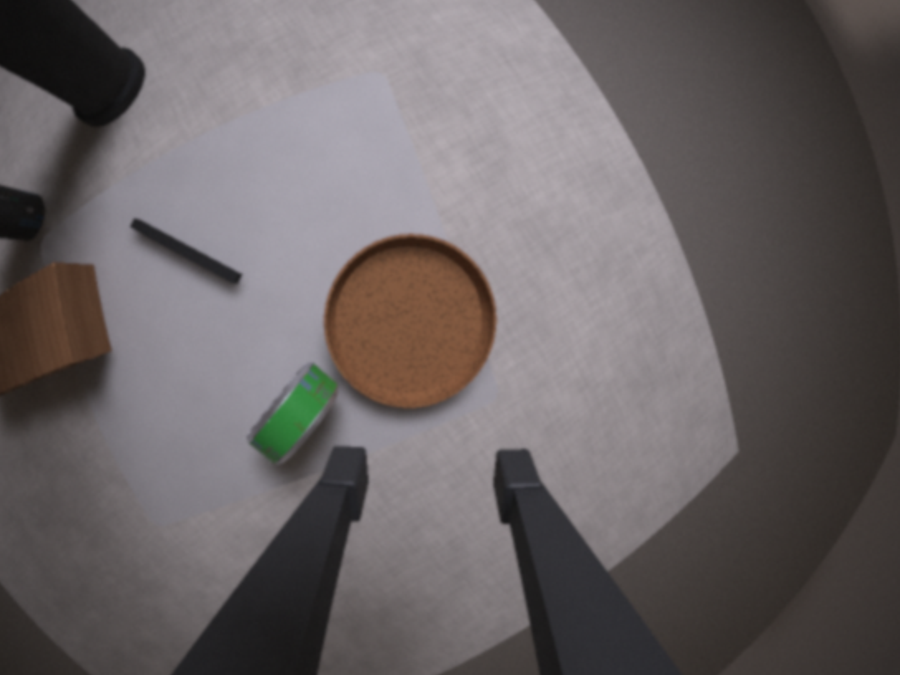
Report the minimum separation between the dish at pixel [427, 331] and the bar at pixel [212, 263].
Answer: 83 millimeters
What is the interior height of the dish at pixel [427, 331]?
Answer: 17 millimeters
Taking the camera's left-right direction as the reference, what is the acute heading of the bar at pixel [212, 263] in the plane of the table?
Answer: 29°
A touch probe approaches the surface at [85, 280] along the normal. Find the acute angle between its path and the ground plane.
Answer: 0°
